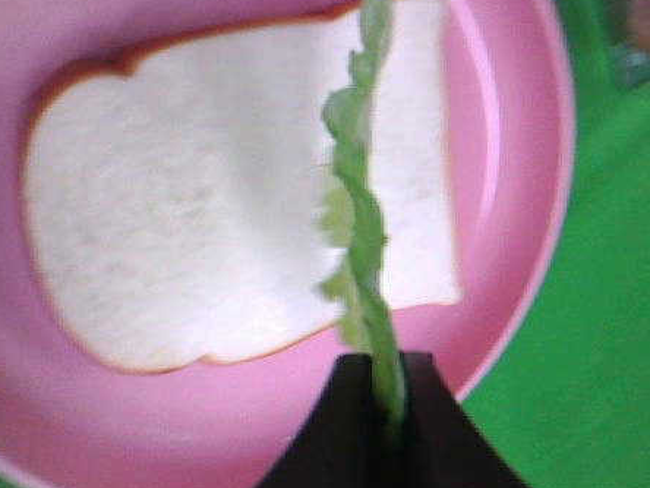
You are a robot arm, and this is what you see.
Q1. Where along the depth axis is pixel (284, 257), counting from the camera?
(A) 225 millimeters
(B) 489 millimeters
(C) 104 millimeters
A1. (A)

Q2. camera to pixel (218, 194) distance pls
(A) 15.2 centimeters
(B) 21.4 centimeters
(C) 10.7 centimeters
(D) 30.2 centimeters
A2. (B)

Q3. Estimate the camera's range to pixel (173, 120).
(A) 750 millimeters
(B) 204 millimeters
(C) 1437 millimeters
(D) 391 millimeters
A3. (B)

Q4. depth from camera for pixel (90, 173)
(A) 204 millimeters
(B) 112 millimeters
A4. (A)

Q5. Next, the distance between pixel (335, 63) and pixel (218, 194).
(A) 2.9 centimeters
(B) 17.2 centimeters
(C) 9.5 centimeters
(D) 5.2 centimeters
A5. (D)

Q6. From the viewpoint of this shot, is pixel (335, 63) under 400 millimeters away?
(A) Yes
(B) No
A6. (A)

